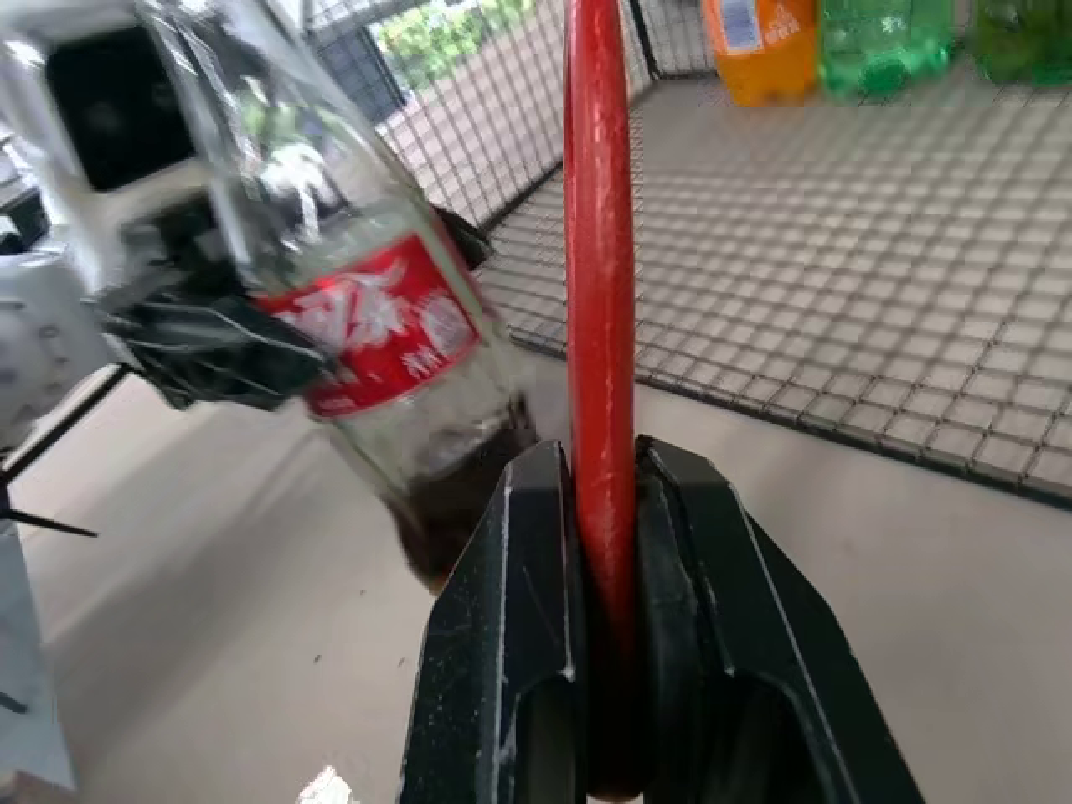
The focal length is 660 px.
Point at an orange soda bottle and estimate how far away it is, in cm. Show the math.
Position in the image: (764, 41)
Opposite edges: (716, 53), (816, 53)
Apparent size = 816 - 716 = 100 px
Actual size ≈ 5.0 cm
Distance from the camera = focal length × actual size / apparent size = 660 × 5.0 / 100 = 33.0 cm
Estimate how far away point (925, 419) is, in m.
0.199
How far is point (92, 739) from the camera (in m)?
0.247
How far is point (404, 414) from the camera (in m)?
0.170
